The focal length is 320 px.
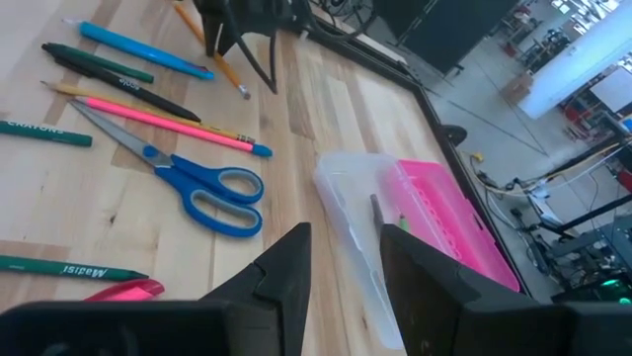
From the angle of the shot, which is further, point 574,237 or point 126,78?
point 574,237

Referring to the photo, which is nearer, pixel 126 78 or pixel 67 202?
pixel 67 202

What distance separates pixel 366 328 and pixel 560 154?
5.786m

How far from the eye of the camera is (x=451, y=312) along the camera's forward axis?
0.202 ft

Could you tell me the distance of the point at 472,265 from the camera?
0.460 metres

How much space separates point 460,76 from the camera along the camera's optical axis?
463.6 cm

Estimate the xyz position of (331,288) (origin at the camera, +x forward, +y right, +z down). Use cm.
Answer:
(30.6, 1.4, 10.3)

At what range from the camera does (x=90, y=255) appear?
21.5 cm

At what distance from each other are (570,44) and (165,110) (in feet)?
19.209

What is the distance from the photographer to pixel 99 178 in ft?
0.812

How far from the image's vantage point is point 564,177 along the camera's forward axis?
3.469 m

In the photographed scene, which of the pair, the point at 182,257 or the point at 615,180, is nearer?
the point at 182,257

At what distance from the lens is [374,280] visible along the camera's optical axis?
12.12 inches

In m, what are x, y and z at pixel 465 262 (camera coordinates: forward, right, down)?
(0.458, 0.213, 0.118)

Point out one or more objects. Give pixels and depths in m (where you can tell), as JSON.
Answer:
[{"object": "box", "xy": [355, 218]}, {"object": "scissors", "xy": [197, 188], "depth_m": 0.280}]

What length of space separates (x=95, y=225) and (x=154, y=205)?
43 millimetres

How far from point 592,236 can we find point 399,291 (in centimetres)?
343.0

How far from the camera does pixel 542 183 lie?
10.778ft
